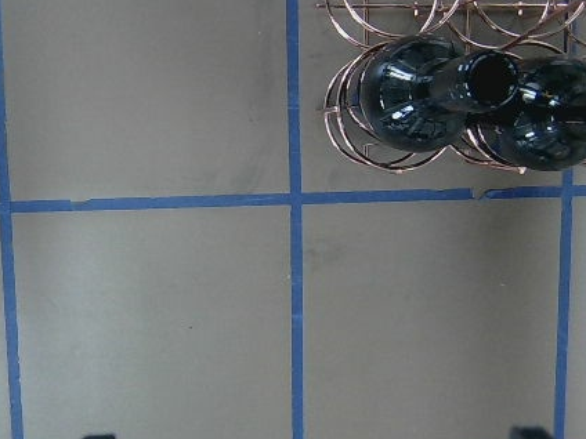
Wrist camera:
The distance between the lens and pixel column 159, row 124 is 53.0 cm.
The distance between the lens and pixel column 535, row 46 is 55.4 cm.
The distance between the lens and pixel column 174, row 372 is 55.7 cm.
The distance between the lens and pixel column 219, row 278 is 55.1 cm.
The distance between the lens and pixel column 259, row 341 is 56.1 cm.
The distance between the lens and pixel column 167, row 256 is 54.4 cm.
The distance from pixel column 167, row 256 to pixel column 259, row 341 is 10.9 cm.
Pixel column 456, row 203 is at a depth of 56.4 cm.
